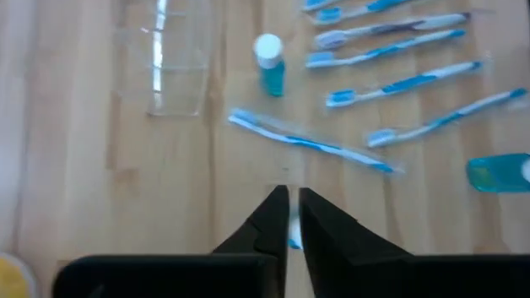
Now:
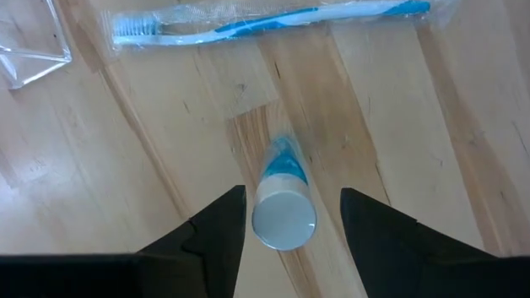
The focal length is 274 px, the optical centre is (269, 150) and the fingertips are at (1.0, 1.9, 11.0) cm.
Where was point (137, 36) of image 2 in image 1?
[244, 122]
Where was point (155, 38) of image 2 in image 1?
[253, 126]
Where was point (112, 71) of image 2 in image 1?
[216, 130]
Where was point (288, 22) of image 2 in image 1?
[324, 149]
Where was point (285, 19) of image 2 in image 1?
[323, 147]
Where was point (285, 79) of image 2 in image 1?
[310, 175]
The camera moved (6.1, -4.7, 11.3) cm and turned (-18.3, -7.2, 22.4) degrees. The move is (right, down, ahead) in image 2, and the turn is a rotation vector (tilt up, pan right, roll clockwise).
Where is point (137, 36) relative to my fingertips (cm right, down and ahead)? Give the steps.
In image 1: (244, 122)
Lens distortion: small
Without the rotation = (244, 122) rotated by (18.3, 7.2, -22.4) degrees = (250, 36)
Parallax in x = 250 - 137 = 113 px
Pixels from centre = 250 - 269 = -19 px
Depth = (focal length * move right - pixels from centre * move ahead) / parallax = (274 * 6.1 - (-19) * 11.3) / 113 = (1671.4 - (-214.7)) / 113 = 1886.1 / 113 = 16.7 cm
Right of the camera = (x - centre x) * depth / focal length = (137 - 269) * 16.7 / 274 = -8.0 cm
Down from the camera = (y - centre y) * depth / focal length = (36 - 150) * 16.7 / 274 = -6.9 cm
Offset = (right, down, depth) - fingertips = (-8.0, -6.9, 16.7) - (1.0, 1.9, 11.0) = (-9.0, -8.8, 5.7) cm
Between the fingers? no
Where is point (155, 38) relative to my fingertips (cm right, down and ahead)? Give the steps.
In image 1: (253, 126)
Lens distortion: small
Without the rotation = (253, 126) rotated by (18.3, 7.2, -22.4) degrees = (260, 36)
Parallax in x = 260 - 155 = 105 px
Pixels from centre = 260 - 269 = -9 px
Depth = (focal length * move right - pixels from centre * move ahead) / parallax = (274 * 6.1 - (-9) * 11.3) / 105 = (1671.4 - (-101.7)) / 105 = 1773.1 / 105 = 16.9 cm
Right of the camera = (x - centre x) * depth / focal length = (155 - 269) * 16.9 / 274 = -7.0 cm
Down from the camera = (y - centre y) * depth / focal length = (38 - 150) * 16.9 / 274 = -6.9 cm
Offset = (right, down, depth) - fingertips = (-7.0, -6.9, 16.9) - (1.0, 1.9, 11.0) = (-8.0, -8.8, 5.9) cm
Between the fingers? no
